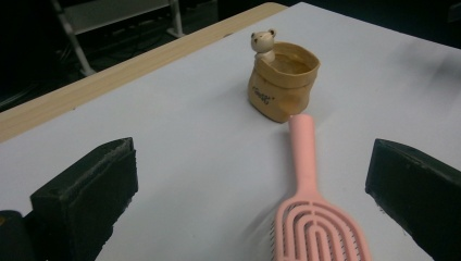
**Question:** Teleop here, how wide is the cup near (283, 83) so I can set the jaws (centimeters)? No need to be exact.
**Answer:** 7 cm

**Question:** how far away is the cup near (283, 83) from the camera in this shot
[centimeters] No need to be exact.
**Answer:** 27 cm

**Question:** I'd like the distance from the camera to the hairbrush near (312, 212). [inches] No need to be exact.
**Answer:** 8 in

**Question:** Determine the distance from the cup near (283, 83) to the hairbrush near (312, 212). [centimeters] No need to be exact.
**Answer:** 14 cm

